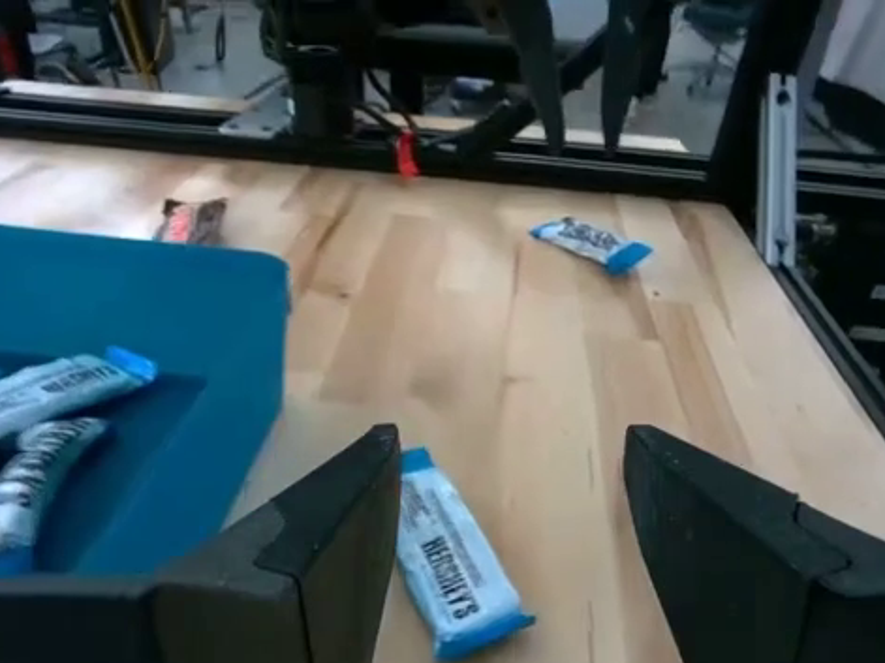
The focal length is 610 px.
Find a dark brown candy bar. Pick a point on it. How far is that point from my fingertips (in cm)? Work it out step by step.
Where the fingertips would meet: at (516, 450), depth ≈ 11.0 cm
Dark brown candy bar: at (194, 218), depth ≈ 39.4 cm
Forward = object depth − fingertip depth = 39.4 − 11.0 = 28.4 cm
Right of the fingertips ≈ -18.2 cm
Down from the fingertips ≈ -10.0 cm
Distance = √(forward² + right² + down²) = √(28.4² + (-18.2)² + (-10.0)²) = 35.2 cm
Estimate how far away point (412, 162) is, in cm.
51.6
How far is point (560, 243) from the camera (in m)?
0.43
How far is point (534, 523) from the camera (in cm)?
23.7
